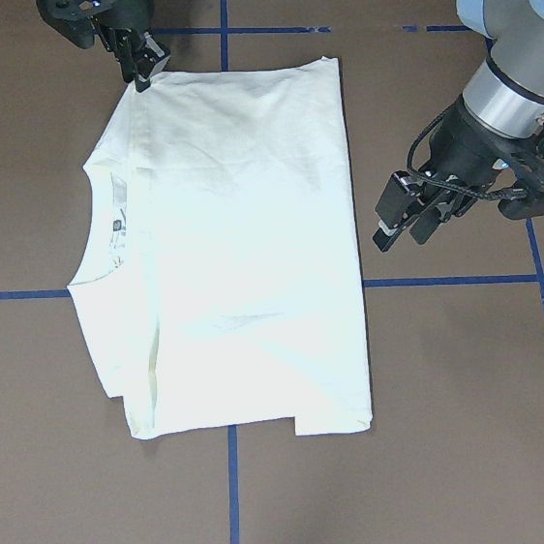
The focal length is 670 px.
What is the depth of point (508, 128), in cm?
58.9
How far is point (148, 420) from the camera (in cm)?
74.4
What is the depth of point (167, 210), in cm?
87.2
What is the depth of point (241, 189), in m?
0.880
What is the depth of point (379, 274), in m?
0.853
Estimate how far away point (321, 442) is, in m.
0.758
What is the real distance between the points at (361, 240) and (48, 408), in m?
0.428
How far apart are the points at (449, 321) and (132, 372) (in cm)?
38.8
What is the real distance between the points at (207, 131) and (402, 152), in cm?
27.0
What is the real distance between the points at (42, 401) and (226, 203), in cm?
32.2
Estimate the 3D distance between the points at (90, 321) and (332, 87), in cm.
45.0
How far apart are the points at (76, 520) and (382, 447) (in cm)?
34.5
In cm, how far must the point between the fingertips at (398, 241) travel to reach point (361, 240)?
13.6
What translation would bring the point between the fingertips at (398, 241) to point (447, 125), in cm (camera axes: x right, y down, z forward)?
2.6, -11.5, -10.9
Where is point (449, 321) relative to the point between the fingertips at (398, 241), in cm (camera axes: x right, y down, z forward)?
8.1, 10.5, 9.4
